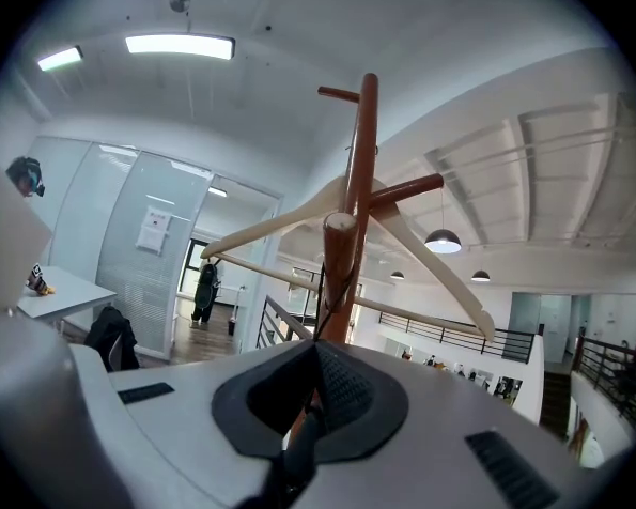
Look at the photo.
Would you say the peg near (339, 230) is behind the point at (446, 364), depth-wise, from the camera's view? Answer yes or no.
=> No.
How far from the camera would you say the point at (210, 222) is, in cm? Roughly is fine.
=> 364 cm from the camera.
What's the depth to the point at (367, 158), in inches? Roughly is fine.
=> 7 in or so.
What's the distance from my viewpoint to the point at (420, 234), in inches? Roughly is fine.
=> Approximately 160 in.
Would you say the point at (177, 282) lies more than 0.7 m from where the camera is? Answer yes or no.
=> Yes.
